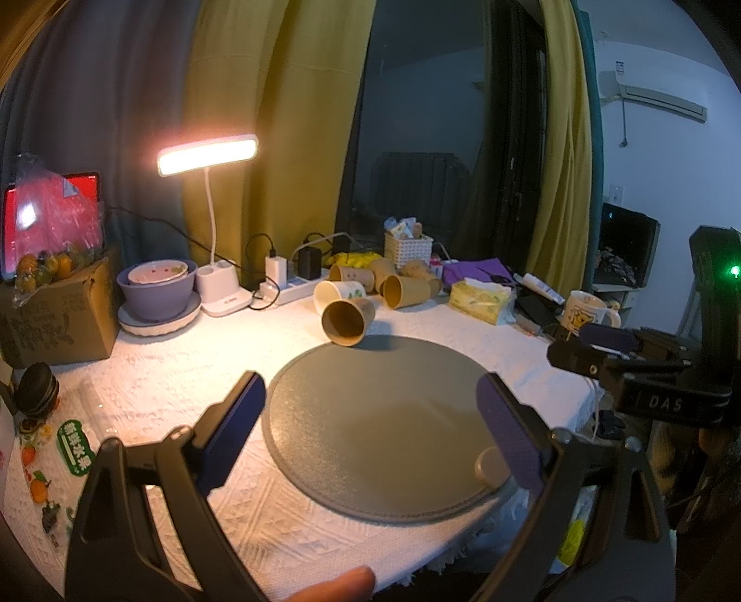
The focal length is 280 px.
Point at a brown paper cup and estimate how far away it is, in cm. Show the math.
Pixel: (346, 321)
Opposite edges: (346, 299), (350, 346)
Span in the image = √((350 - 346)² + (346 - 299)²) = 47 px
Physical span ≈ 7.4 cm
Depth = focal length × physical span / span in the image = 280 × 7.4 / 47 = 44.1 cm
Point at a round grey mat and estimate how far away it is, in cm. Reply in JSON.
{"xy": [380, 425], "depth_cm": 29.2}
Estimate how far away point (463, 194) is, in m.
1.073
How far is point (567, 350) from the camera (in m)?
0.145
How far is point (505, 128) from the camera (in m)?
1.001
